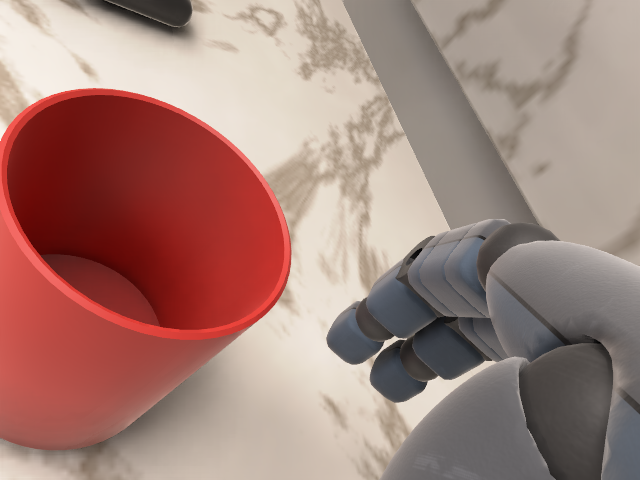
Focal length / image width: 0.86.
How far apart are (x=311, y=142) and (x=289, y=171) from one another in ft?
0.146

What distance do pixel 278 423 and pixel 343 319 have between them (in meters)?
0.088

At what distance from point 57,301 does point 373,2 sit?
2.843ft

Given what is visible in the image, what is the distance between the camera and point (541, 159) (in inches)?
21.81

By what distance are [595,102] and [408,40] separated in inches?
14.04

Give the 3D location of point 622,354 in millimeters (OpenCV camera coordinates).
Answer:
(35, 13, 64)

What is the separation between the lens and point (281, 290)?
0.505 feet

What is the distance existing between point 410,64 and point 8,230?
754mm

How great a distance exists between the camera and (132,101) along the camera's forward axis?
0.163 metres

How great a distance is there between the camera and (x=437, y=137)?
0.745 metres

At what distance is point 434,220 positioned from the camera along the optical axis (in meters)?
0.426

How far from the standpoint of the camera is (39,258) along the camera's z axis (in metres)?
0.116

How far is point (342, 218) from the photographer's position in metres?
0.354

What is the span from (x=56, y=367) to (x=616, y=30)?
0.553m

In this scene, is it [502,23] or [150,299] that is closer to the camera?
[150,299]

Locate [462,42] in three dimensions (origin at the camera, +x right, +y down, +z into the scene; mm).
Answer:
(166, -231, 649)

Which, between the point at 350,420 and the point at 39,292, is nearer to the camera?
the point at 39,292

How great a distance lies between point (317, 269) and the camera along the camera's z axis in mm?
311

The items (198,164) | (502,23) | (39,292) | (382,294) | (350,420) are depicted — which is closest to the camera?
(39,292)

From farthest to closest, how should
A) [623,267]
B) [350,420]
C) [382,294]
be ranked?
[350,420]
[382,294]
[623,267]

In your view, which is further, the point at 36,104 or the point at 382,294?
the point at 382,294

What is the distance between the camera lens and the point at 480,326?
0.459ft

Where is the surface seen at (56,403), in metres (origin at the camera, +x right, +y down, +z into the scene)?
(-0.071, 0.044, 0.150)
